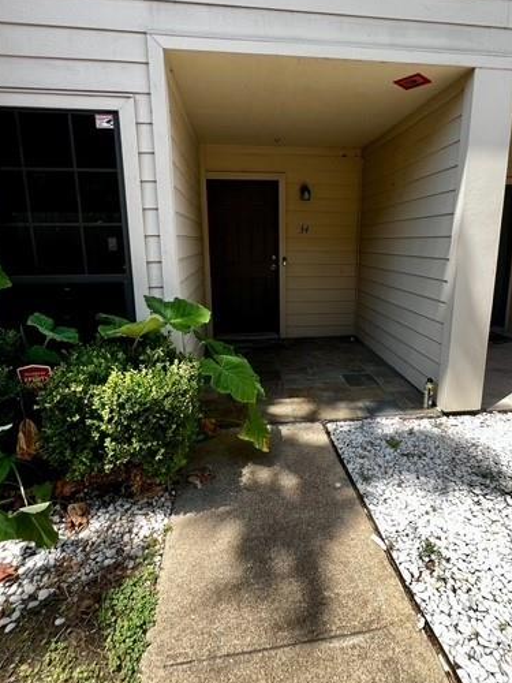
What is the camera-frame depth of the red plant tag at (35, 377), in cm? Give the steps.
Edges: (17, 373), (52, 373)
True size parallel to the image plane ≈ 19.5 cm
Size in the image = 52 − 17 = 35 px
Focal length ≈ 380 px
Distance = focal length × true size ÷ size in the image = 380 × 19.5 ÷ 35 = 211.7 cm
